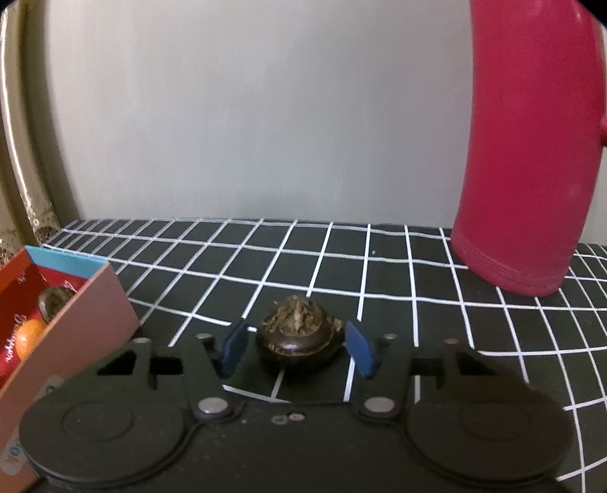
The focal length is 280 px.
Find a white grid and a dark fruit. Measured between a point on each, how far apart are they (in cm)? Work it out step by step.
White grid: at (329, 226), depth ≈ 28.3 cm
Dark fruit: at (298, 336), depth ≈ 14.1 cm
Difference in the image plane ≈ 7.8 cm
Depth difference = 28.3 - 14.1 = 14.2 cm
Total distance = √(difference in the image plane² + depth difference²) = √(7.8² + 14.2²) = 16.2 cm
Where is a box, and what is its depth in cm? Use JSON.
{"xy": [98, 321], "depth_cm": 13.8}
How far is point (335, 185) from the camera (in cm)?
29.9
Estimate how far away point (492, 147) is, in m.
0.160
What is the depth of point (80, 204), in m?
0.428
